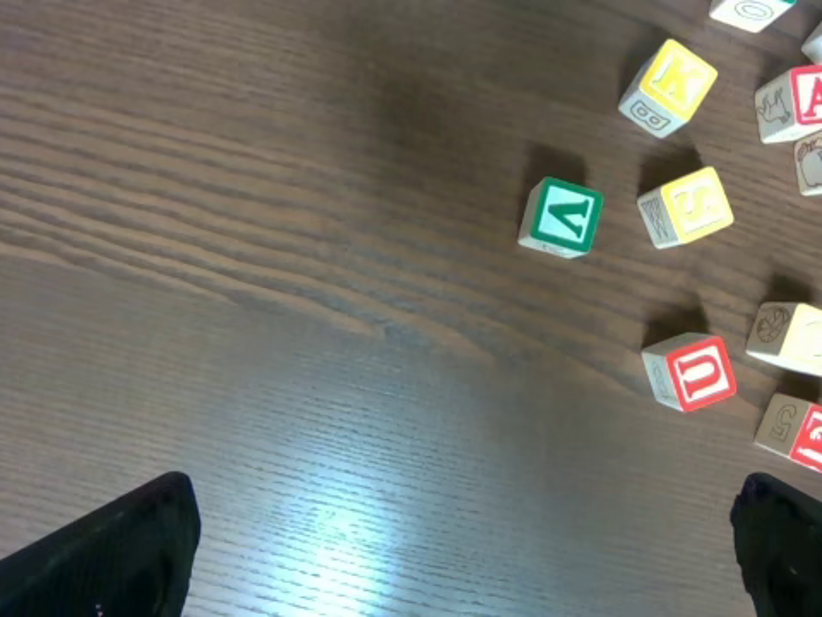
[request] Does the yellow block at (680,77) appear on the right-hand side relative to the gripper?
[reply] yes
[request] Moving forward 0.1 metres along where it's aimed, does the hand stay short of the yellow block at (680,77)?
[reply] yes
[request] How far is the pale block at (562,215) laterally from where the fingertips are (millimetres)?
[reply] 48 millimetres to the right
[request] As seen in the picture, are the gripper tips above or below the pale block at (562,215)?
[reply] below
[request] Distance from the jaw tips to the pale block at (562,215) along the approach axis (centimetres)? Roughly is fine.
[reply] 19 centimetres
